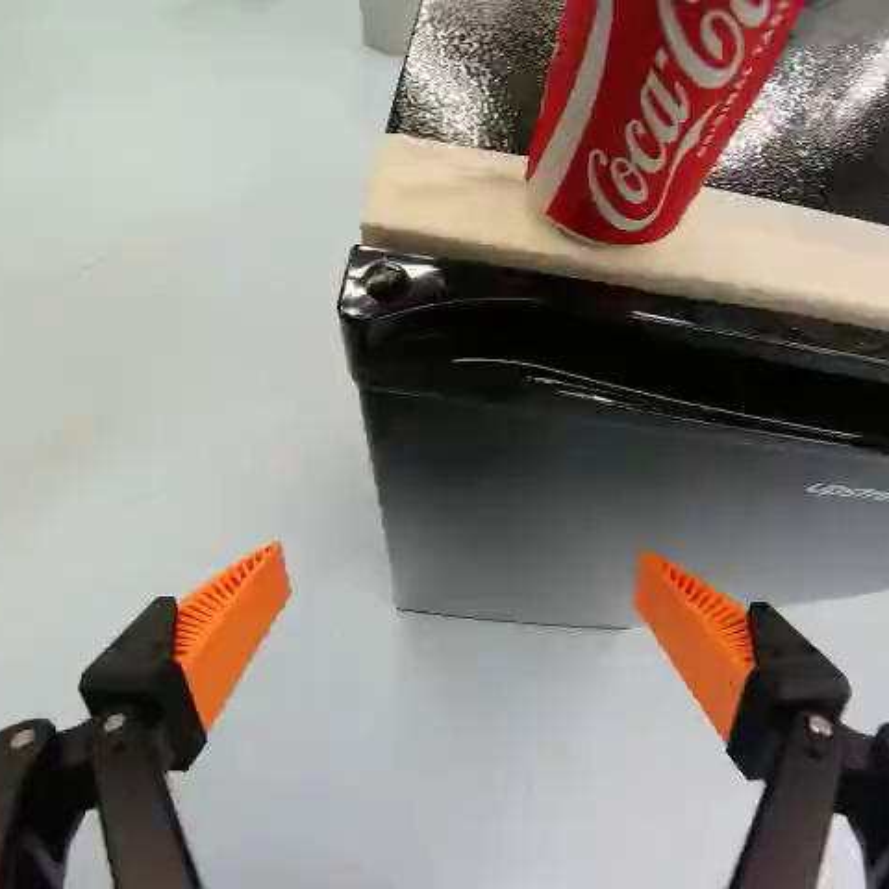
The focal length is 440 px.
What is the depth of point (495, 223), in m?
0.161
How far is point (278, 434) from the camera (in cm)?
94.7
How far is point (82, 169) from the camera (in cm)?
119.7
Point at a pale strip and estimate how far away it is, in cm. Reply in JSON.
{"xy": [449, 200], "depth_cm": 16.5}
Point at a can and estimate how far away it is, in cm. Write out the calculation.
Position in the image: (652, 121)
Opposite edges: (546, 86), (734, 130)
Apparent span = √((734 − 546)² + (130 − 86)²) = 193 px
True span ≈ 5.9 cm
Depth = focal length × true span / apparent span = 440 × 5.9 / 193 = 13.5 cm
